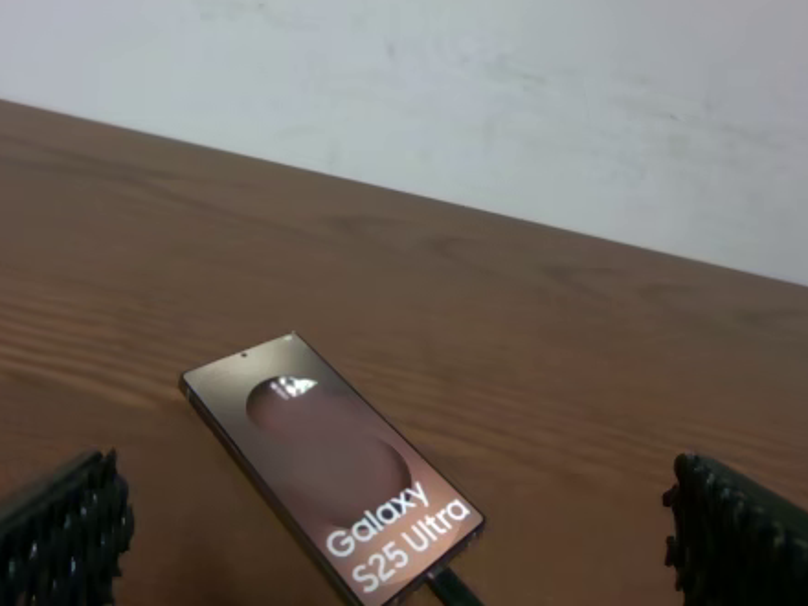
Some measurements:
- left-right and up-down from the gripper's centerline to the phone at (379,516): 15 millimetres left and 149 millimetres down.
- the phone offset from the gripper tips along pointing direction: 127 millimetres.
